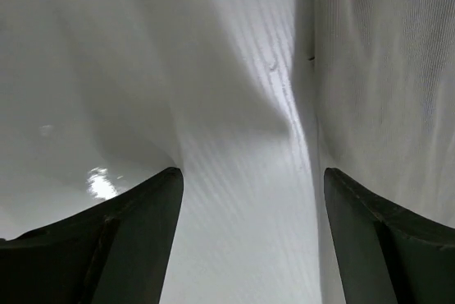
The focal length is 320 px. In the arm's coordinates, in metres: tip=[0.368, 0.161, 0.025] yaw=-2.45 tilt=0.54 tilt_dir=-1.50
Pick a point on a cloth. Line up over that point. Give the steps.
Cloth: at (410, 60)
Going straight down, the gripper lands at: (245, 161)
Error right in the image ≈ 0.087 m
Error up in the image ≈ 0.044 m
Image right, in the arm's axes = (cos(yaw), sin(yaw)) = (cos(-2.45), sin(-2.45)) = (-0.770, -0.638)
Image up, in the arm's axes = (-sin(yaw), cos(yaw)) = (0.638, -0.770)
Move = error right × image right + error up × image up = 0.087 × (-0.770, -0.638) + 0.044 × (0.638, -0.770) = (-0.039, -0.089) m
Target = tip + move = (0.368, 0.161) + (-0.039, -0.089) = (0.329, 0.072) m
Length of the move = √((-0.039)² + (-0.089)²) = 0.097 m
Already lined up (within 0.02 m)? 0.097 ≥ 0.02, so no
